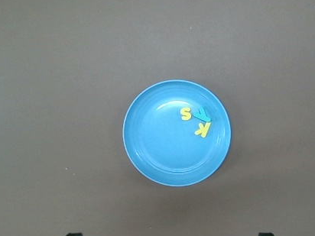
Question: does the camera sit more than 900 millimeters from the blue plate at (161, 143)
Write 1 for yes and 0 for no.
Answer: 0

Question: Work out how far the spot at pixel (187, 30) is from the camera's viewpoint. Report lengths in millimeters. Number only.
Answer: 551

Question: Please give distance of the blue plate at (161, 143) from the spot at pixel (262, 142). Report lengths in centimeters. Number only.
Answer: 19.3

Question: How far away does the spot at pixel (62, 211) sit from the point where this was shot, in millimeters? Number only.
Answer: 604

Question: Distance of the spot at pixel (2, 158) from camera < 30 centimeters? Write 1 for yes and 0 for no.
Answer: 0

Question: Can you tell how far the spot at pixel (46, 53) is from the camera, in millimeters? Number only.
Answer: 584

